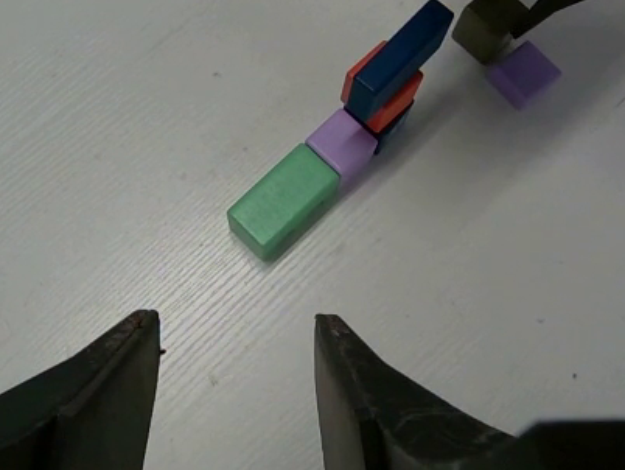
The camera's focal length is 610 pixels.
If you stood opposite the camera facing the lens, which side is the dark blue block at pixel (417, 41) on, left or right?
Answer:
left
From the viewpoint of someone facing the lens, which side is the small purple block at pixel (524, 72) on when compared to the green block at pixel (296, 190), right or left?
Answer:
left
To slide the small purple block at pixel (524, 72) toward the green block at pixel (296, 190), which way should I push it, right or left, from the camera's view?
Answer:
left
Is 'go right' good advice for getting the gripper to the dark blue block at pixel (417, 41), judging by the camera view?
Answer:
yes
